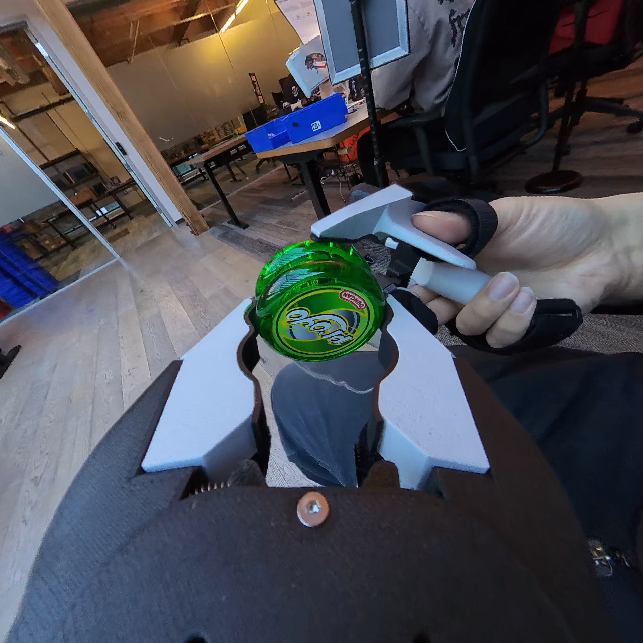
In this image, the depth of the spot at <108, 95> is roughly 2.50 metres.
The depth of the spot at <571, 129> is 1.79 metres.
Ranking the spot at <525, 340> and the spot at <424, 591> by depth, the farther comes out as the spot at <525, 340>.
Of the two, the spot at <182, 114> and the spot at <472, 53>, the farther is the spot at <182, 114>.
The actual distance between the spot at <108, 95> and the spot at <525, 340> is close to 3.78 metres.
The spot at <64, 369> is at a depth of 1.94 metres.
